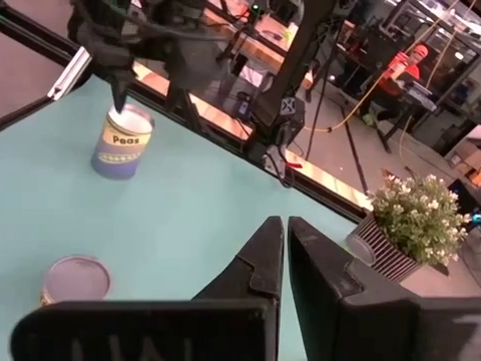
Which side should I shove the plant pot @ (x=368, y=242) from, right or left, so it slides out of the frame across the closer side edge?
(A) left
(B) right
(A) left

Suppose the arm on whichever side of the frame is closer handles the plant pot @ (x=368, y=242). Is that the left-side arm?
(A) no
(B) yes
(A) no

